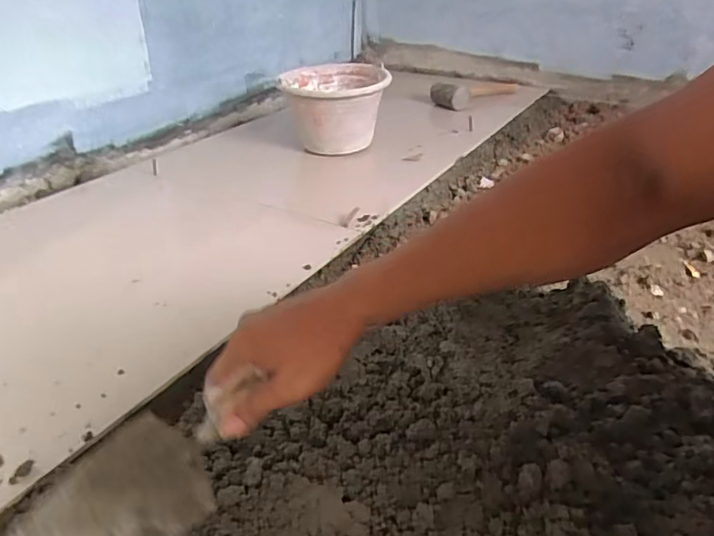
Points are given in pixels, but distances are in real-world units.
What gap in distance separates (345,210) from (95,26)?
64.8 cm

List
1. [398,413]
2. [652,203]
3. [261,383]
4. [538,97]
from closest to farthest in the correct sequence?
[652,203] → [261,383] → [398,413] → [538,97]

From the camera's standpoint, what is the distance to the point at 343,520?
0.447m

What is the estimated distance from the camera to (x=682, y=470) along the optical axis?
47.0 cm

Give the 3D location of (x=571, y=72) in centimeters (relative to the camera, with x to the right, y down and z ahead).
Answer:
(68.0, -61.7, 168.1)

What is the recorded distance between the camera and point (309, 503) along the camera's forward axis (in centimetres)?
46.2

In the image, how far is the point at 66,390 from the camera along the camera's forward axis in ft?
1.906

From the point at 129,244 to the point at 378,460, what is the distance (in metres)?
0.883

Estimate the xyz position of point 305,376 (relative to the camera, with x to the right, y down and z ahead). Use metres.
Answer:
(-0.035, 0.073, 0.367)

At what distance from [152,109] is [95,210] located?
30.3 centimetres

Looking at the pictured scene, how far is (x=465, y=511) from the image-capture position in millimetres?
455

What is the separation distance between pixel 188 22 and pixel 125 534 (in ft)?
3.854

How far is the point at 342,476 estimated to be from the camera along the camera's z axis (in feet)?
1.575

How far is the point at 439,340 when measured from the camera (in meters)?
0.629

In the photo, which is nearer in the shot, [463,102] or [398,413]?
[398,413]

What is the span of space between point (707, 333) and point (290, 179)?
85.9 centimetres

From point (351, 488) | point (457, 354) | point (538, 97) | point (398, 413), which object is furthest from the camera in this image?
point (538, 97)

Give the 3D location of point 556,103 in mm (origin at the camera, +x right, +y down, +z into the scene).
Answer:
(608, -500, 1619)

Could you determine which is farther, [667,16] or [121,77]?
[667,16]

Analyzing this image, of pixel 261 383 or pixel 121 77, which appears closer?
pixel 261 383

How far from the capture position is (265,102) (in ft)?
5.093

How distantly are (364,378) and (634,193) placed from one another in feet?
1.178

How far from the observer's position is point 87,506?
0.395 metres
